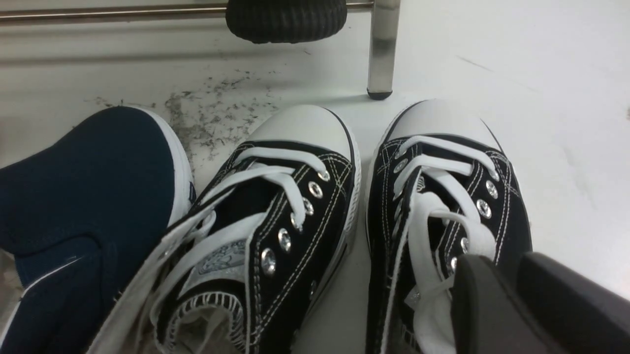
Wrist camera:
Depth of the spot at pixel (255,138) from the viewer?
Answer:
Estimated at 10.5 in.
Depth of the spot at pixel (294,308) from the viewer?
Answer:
Estimated at 7.2 in.
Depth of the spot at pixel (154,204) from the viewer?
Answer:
Estimated at 9.8 in.
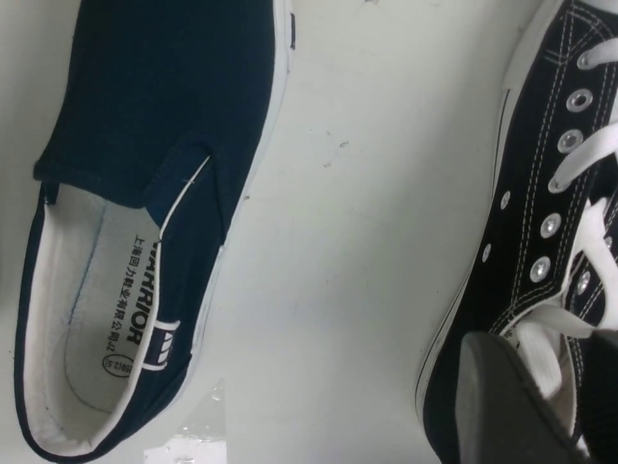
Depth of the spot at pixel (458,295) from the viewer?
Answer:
Estimated at 11.7 in.
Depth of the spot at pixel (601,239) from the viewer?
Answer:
Estimated at 8.5 in.
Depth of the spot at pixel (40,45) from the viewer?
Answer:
Estimated at 11.6 in.
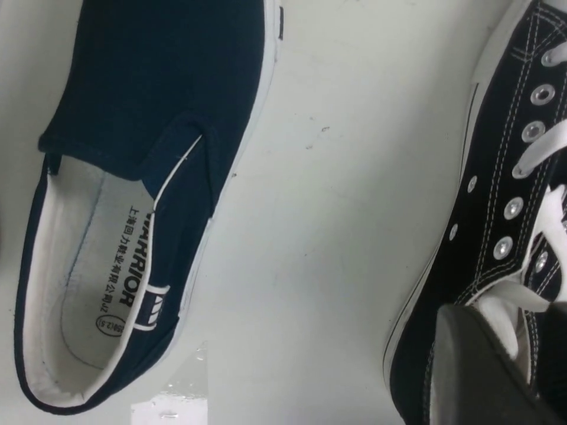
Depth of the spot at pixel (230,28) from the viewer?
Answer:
Estimated at 9.9 in.
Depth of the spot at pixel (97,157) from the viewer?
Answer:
Estimated at 8.3 in.
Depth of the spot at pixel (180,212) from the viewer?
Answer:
Estimated at 9.9 in.
